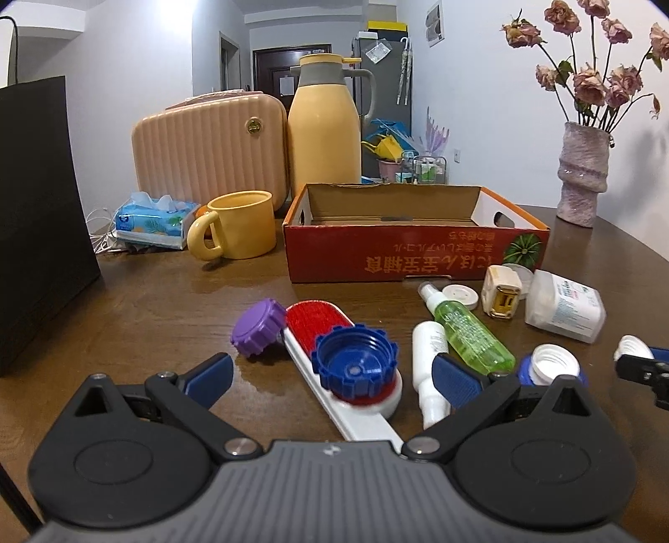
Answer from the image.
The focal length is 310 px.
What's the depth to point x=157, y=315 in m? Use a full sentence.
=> The distance from the camera to point x=157, y=315 is 0.309 m.
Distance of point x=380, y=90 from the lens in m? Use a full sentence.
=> Seen from the camera, point x=380, y=90 lies at a depth of 2.620 m.
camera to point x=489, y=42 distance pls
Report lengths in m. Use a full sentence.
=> The estimated depth of point x=489, y=42 from the camera is 1.091 m.
